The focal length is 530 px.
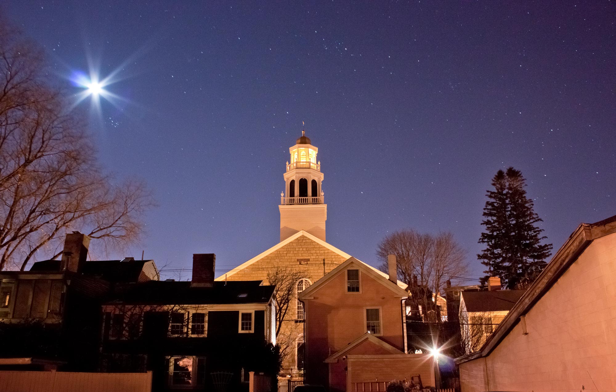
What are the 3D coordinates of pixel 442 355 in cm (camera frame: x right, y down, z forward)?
(799, 949, 3142)

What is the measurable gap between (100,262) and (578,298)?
3161cm

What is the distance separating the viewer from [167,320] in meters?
28.6

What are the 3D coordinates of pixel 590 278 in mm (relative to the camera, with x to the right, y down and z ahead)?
(5425, 1594, 10133)

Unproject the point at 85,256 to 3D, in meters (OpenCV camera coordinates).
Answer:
(-12.98, 3.55, 30.78)

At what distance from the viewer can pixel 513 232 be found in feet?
193

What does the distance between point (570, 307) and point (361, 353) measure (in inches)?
735

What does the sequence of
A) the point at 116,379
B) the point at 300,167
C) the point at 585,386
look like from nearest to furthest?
1. the point at 585,386
2. the point at 116,379
3. the point at 300,167

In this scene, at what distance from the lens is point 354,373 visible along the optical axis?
26.9 metres

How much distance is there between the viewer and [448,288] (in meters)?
54.8

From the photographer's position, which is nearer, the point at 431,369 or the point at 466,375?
the point at 466,375

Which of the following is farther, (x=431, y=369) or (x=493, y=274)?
(x=493, y=274)

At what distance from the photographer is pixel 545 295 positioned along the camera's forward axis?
1204 cm

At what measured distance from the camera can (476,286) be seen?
58.4 m

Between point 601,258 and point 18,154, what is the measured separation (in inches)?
1016

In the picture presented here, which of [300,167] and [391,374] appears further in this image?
[300,167]

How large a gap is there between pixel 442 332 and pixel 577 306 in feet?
111

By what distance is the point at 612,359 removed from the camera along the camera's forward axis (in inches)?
375

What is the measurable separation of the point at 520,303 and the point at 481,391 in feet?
18.6

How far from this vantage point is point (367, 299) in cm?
3089

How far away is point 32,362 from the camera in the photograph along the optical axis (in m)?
21.0

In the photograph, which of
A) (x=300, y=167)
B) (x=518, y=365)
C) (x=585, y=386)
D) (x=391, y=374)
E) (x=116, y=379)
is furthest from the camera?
(x=300, y=167)

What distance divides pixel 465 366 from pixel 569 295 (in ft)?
31.1
